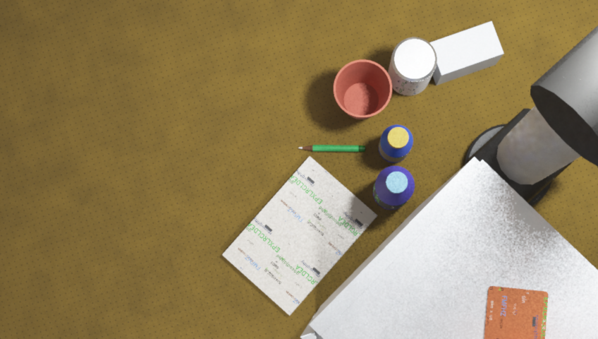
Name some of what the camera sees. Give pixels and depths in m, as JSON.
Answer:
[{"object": "can", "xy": [412, 66], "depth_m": 1.469}, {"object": "pen", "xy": [335, 148], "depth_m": 1.573}]

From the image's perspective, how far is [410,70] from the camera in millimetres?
1468

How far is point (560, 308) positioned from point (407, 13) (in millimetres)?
785

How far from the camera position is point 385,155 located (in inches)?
60.26

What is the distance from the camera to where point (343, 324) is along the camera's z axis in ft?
3.019

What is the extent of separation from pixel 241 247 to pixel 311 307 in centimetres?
14.2

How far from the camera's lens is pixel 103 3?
5.323 ft

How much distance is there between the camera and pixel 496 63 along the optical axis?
5.211 feet

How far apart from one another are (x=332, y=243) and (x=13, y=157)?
521mm

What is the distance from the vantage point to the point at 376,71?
1.518m

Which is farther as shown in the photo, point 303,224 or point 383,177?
point 303,224

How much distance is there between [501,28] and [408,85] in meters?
0.204

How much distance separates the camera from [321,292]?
1561mm

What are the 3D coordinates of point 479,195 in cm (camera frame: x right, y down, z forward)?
(16.5, 2.4, 92.8)

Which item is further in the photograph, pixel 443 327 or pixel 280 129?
pixel 280 129

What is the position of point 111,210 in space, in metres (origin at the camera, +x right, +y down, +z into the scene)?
(-0.294, 0.063, 1.587)

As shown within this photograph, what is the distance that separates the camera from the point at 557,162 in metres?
1.170

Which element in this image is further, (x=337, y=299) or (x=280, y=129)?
(x=280, y=129)
